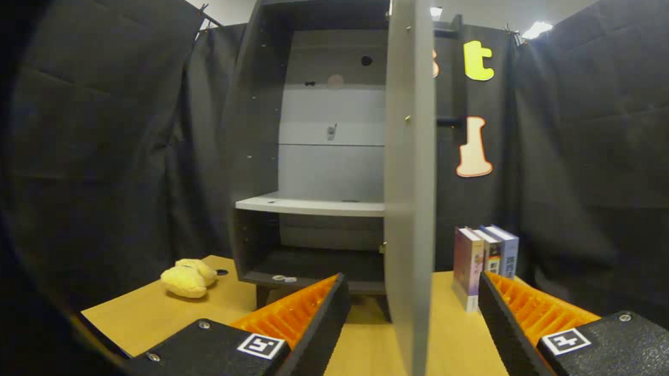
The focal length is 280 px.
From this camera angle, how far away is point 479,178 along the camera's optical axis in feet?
3.54

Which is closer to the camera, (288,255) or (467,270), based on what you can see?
(467,270)

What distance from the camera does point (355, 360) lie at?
43.7 centimetres

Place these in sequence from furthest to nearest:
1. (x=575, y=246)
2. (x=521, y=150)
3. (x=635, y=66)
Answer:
1. (x=521, y=150)
2. (x=575, y=246)
3. (x=635, y=66)

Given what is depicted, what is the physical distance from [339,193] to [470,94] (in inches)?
32.31

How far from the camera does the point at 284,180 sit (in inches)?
34.09

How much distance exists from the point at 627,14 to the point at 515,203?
1.09 metres

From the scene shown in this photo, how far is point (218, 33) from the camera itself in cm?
124.8

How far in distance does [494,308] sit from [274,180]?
0.78 metres

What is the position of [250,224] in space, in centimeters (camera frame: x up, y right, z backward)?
(-10.2, -21.0, -66.1)

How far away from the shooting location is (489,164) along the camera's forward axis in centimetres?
107.2

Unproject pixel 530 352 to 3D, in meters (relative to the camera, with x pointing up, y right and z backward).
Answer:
(-0.069, 0.058, -0.061)

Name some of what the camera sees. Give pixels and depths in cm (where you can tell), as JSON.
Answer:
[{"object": "grey cabinet", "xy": [266, 123], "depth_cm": 75.5}, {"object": "cabinet door", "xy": [411, 165]}, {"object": "yellow plush toy", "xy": [188, 278]}, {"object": "pale shelf", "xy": [312, 204], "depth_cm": 62.7}]

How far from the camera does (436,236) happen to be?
1.10 metres

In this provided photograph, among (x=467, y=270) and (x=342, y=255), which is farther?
(x=342, y=255)

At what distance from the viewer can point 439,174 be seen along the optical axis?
1104 millimetres

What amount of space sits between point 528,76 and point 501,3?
1414 mm

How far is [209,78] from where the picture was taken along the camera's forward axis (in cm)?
119.6
